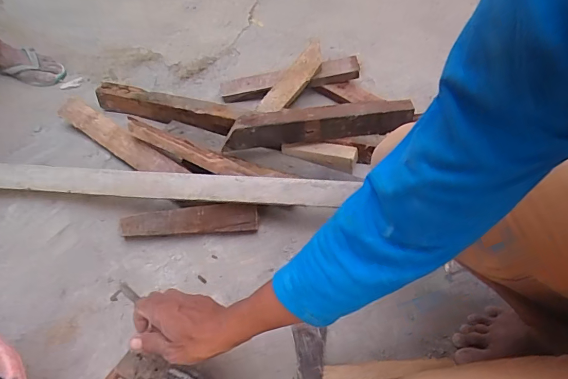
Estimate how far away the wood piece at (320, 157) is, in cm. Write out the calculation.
Endpoints: (282, 144), (355, 163)
Actual size ≈ 16.2 cm
Apparent size = √((355 − 282)² + (163 − 144)²) = 75 px
Focal length ≈ 400 px
Distance = focal length × actual size / apparent size = 400 × 16.2 / 75 = 86.4 cm
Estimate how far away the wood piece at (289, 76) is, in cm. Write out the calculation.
Endpoints: (318, 41), (261, 112)
Actual size ≈ 21.8 cm
Apparent size = √((318 − 261)² + (112 − 41)²) = 91 px
Distance = focal length × actual size / apparent size = 400 × 21.8 / 91 = 95.8 cm
